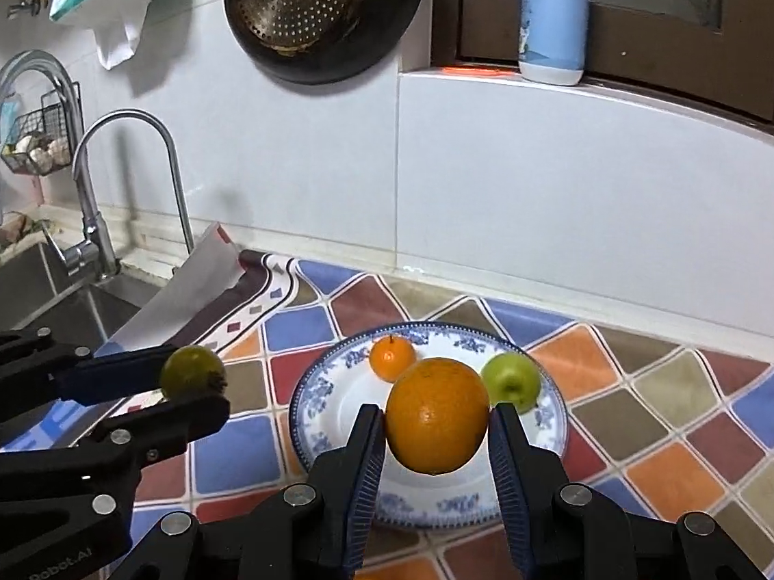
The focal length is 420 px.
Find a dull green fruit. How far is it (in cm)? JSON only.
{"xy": [192, 369], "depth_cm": 13.5}
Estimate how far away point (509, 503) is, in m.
0.085
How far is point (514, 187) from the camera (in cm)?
36.5
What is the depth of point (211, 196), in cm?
49.4
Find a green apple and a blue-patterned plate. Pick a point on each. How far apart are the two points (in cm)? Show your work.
Green apple: pixel (512, 375), depth ≈ 31.5 cm
Blue-patterned plate: pixel (329, 394), depth ≈ 33.5 cm
Offset in the image plane ≈ 14.7 cm
Depth offset = 33.5 − 31.5 = 2.0 cm
Straight-line distance = √(offset in the image plane² + depth offset²) = √(14.7² + 2.0²) = 14.8 cm
